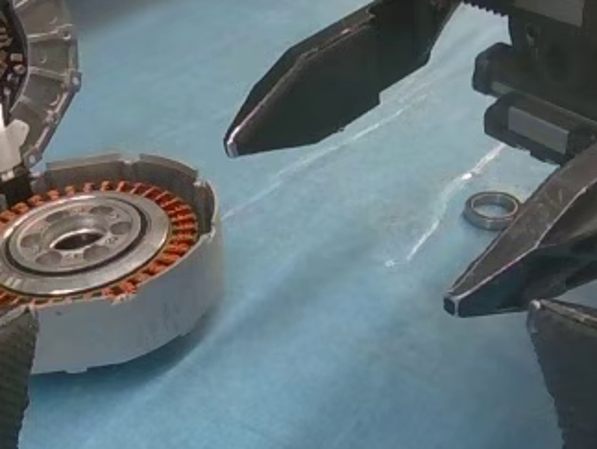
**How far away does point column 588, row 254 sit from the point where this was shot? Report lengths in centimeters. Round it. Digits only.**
15

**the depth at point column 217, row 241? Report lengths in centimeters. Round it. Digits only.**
22

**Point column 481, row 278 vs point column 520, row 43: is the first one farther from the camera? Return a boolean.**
False

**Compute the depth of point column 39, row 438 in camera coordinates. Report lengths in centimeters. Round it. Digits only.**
19

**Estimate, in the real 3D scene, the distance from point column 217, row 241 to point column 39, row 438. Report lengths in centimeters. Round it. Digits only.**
8

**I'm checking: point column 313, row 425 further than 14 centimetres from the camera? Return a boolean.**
True

